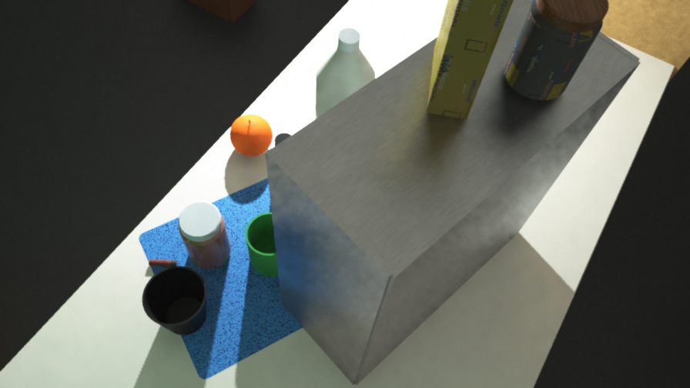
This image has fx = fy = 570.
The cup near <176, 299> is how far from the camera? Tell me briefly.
Roughly 88.8 centimeters.

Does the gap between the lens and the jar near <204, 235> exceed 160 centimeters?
nope

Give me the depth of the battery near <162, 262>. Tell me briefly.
Somewhere near 91.2 centimeters.

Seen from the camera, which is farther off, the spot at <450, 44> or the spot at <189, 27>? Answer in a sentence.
My answer is the spot at <189, 27>.

